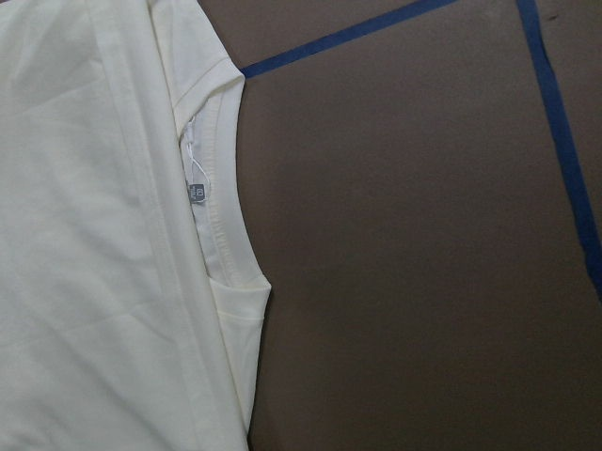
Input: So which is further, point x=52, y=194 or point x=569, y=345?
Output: point x=52, y=194
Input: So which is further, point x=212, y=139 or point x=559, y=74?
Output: point x=212, y=139
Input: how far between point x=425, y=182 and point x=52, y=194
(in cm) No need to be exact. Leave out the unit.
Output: 32
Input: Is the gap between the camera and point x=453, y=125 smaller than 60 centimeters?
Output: yes
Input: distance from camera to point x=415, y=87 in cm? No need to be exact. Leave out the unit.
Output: 29
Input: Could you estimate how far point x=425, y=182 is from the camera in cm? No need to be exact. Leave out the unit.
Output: 28
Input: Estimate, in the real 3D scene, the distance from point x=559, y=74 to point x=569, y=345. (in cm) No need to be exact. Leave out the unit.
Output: 16
